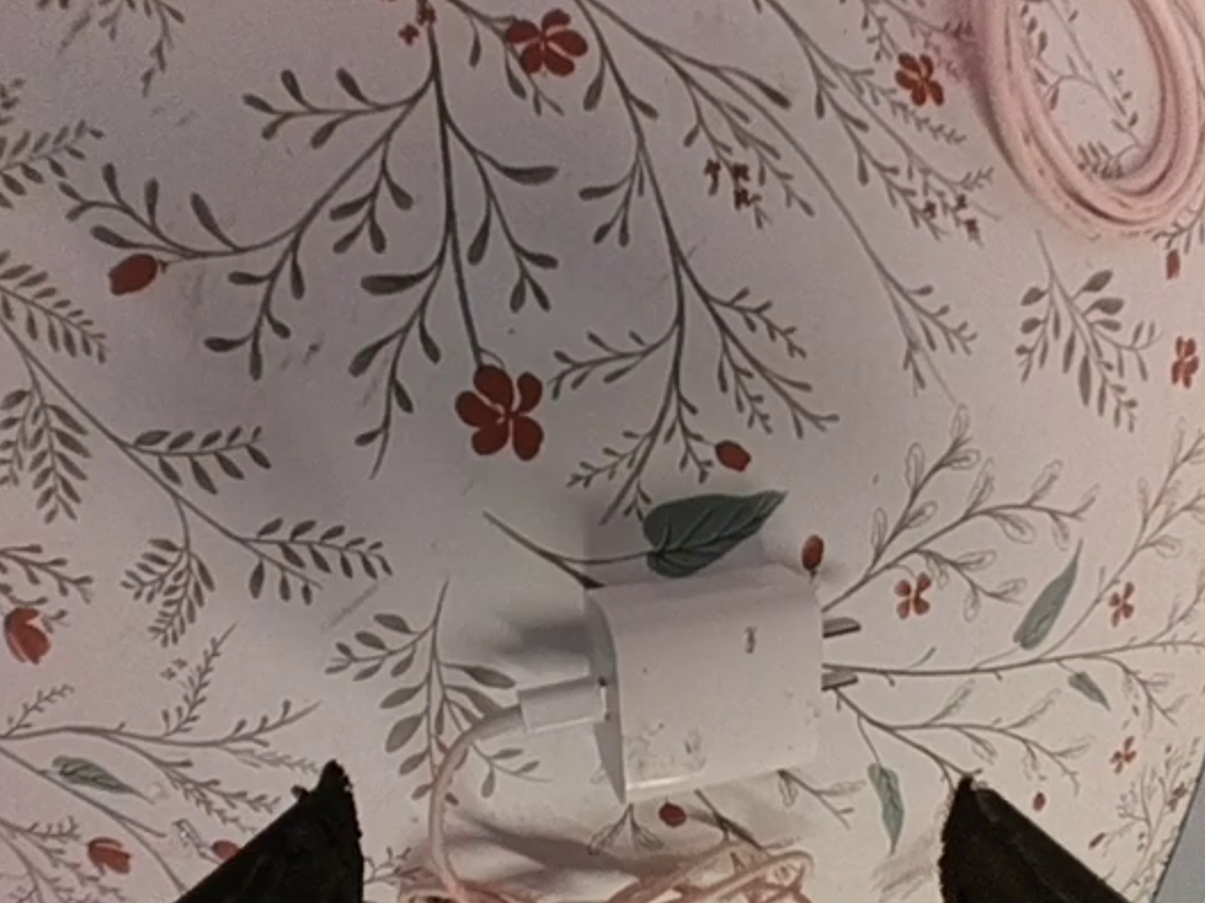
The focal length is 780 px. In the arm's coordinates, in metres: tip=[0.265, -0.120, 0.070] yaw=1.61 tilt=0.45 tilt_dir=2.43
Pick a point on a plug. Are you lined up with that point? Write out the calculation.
Plug: pixel (709, 659)
Spot straight below the gripper: (567, 682)
Error right in the image ~ 0.024 m
Error up in the image ~ 0.006 m
Image right, in the arm's axes = (cos(yaw), sin(yaw)) = (cos(1.61), sin(1.61)) = (-0.039, 0.999)
Image up, in the arm's axes = (-sin(yaw), cos(yaw)) = (-0.999, -0.039)
Move = error right * image right + error up * image up = 0.024 * (-0.039, 0.999) + 0.006 * (-0.999, -0.039) = (-0.007, 0.024) m
Goal = tip + move = (0.265, -0.120) + (-0.007, 0.024) = (0.258, -0.096) m
Distance to move = sqrt((-0.007)**2 + 0.024**2) = 0.025 m
Lined up (within 0.02 m)? 0.025 >= 0.02, so no
